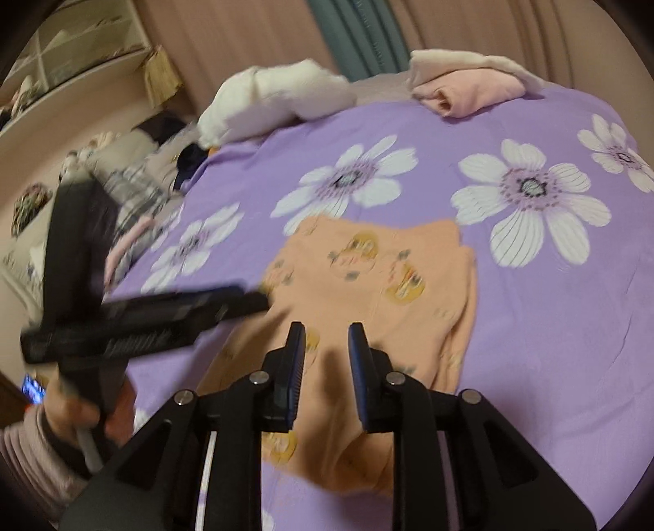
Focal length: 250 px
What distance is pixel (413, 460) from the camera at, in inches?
1.7 inches
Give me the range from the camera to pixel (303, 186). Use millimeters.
448 millimeters
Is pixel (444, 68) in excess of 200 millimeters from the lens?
Yes
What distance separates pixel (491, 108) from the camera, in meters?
0.329 meters
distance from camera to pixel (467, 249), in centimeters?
17.3 centimeters
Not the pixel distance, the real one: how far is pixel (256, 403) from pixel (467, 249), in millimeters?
176 millimeters
